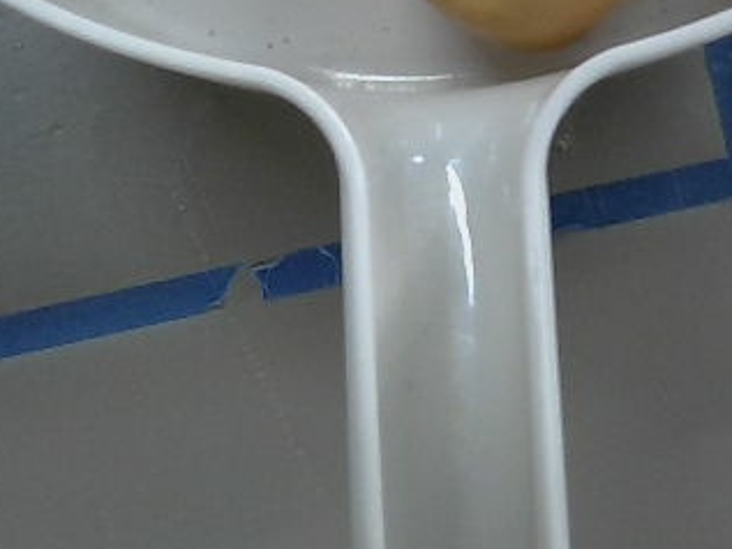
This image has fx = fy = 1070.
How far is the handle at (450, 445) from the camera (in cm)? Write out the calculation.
Actual size ≈ 2.8 cm
Opposite edges: (352, 449), (560, 441)
Apparent size = sqrt((560 - 352)^2 + (449 - 441)^2) = 208 px
Depth = focal length * actual size / apparent size = 1070 * 2.8 / 208 = 14.4 cm
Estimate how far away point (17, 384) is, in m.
0.252
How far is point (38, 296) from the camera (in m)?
0.254
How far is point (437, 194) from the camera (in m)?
0.149
